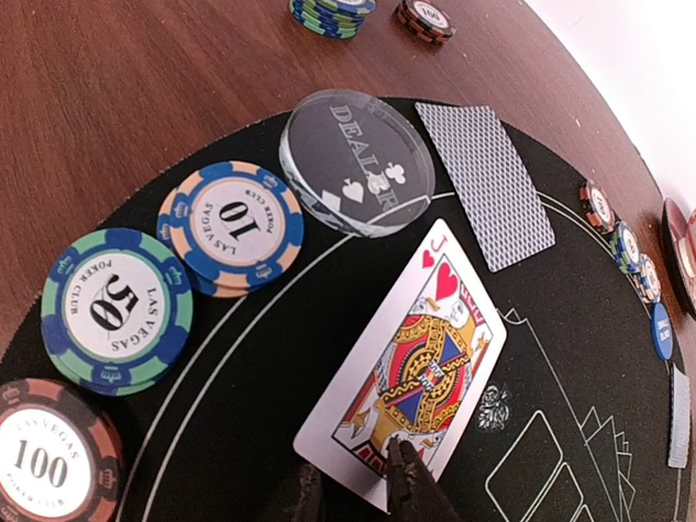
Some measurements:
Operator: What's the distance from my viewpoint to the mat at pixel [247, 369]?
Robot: Approximately 3.8 inches
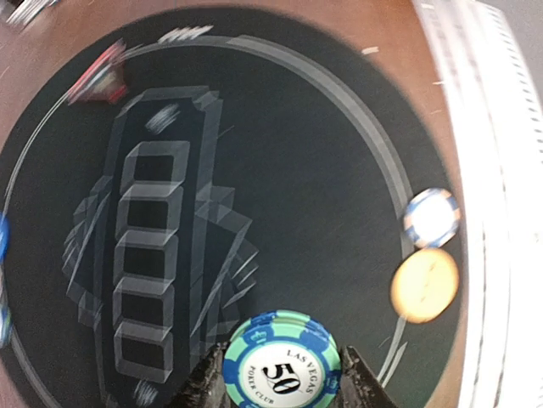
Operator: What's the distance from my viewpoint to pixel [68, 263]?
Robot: Approximately 7.6 inches
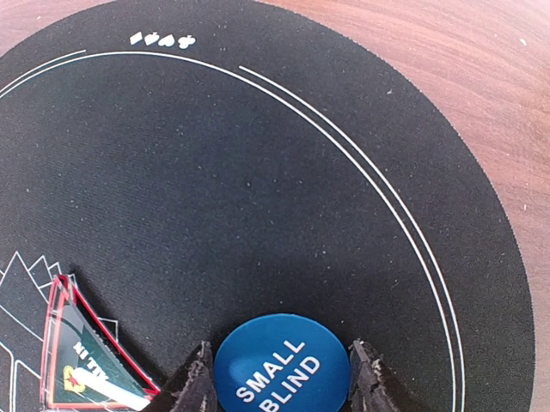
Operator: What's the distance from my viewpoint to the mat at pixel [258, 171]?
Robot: Approximately 4.3 inches
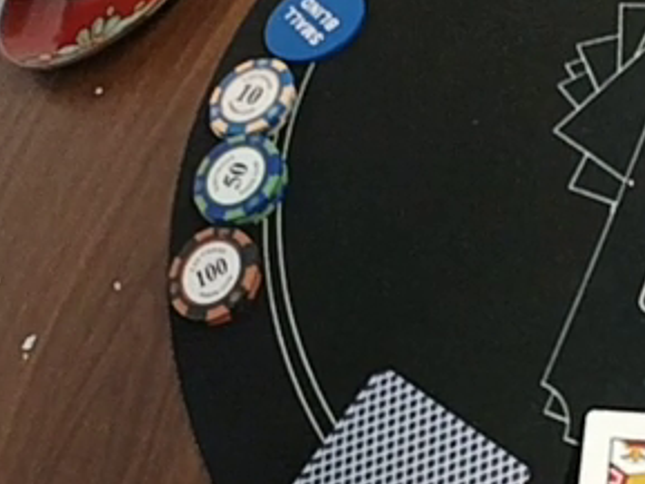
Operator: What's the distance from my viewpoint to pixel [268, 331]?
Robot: Approximately 11.0 inches
